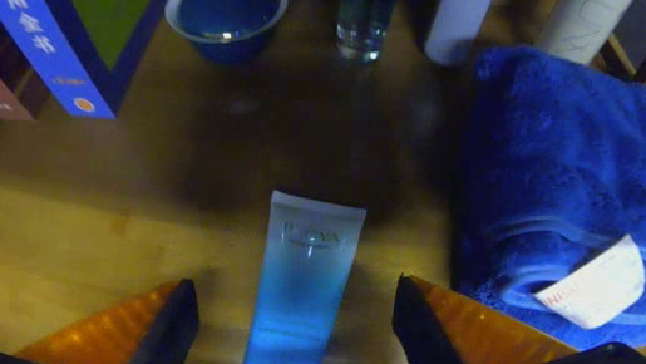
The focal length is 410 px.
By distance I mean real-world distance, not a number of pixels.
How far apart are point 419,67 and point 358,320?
7.39 inches

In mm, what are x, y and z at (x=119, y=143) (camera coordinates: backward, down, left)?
(-229, -24, 124)

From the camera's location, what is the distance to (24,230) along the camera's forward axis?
196 millimetres

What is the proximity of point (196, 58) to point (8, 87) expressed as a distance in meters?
0.133

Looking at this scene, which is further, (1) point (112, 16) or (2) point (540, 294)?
(1) point (112, 16)

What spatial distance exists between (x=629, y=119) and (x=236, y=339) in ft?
0.758

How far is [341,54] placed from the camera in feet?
0.866

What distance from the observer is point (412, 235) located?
21.3cm

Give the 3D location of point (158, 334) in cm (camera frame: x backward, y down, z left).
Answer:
(-10.7, 5.3, 4.7)

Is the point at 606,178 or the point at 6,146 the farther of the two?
the point at 6,146

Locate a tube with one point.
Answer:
(296, 306)

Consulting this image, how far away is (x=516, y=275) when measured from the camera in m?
0.134

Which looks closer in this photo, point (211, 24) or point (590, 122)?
point (590, 122)

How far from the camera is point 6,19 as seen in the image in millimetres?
148

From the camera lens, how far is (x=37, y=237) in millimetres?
196

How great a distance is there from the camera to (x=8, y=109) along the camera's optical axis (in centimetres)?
21.9

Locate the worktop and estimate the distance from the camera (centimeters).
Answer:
(77, 211), 20.7 centimeters

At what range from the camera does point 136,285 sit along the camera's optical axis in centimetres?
19.1

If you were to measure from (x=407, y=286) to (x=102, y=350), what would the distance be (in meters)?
0.107
